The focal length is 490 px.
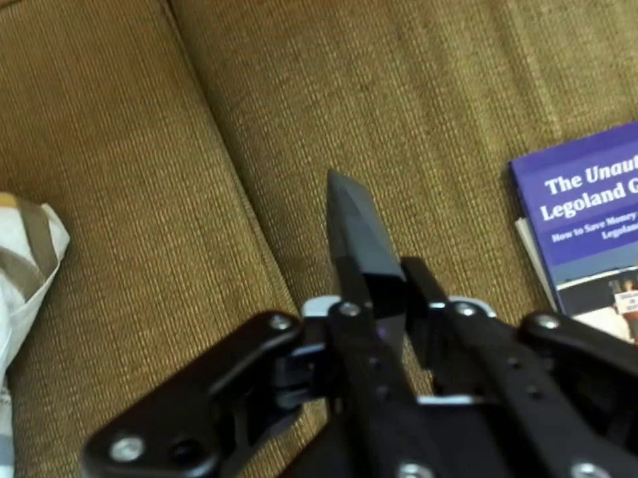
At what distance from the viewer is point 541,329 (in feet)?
0.395

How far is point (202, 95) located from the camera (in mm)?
423

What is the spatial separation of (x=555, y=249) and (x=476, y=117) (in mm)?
119

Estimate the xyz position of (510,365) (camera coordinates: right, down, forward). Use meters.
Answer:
(0.038, 0.025, 0.100)

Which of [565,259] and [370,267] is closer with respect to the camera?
[370,267]

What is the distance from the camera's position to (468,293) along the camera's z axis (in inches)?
15.67

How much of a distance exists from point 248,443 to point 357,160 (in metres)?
0.322

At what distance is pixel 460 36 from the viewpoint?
0.398 m

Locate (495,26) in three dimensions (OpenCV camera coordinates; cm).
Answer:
(13.9, -16.9, 39.8)

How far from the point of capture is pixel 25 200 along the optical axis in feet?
1.226

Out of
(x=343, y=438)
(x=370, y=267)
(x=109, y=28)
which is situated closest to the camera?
(x=343, y=438)

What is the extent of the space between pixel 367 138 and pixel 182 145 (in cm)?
15.5

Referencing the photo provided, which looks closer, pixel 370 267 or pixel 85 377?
pixel 370 267

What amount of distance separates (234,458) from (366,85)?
1.170 ft

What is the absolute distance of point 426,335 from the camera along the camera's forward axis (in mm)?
137

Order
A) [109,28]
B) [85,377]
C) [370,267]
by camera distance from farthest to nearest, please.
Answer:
[109,28] → [85,377] → [370,267]

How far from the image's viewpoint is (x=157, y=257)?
390 mm

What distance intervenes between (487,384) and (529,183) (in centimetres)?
32.9

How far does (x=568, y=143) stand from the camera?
388 millimetres

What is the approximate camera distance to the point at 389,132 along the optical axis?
40.3 cm

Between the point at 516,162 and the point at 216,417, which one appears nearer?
the point at 216,417

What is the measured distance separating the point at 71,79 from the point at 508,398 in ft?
1.454

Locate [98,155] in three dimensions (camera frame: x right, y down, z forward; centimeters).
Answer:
(-18.8, -7.1, 40.3)
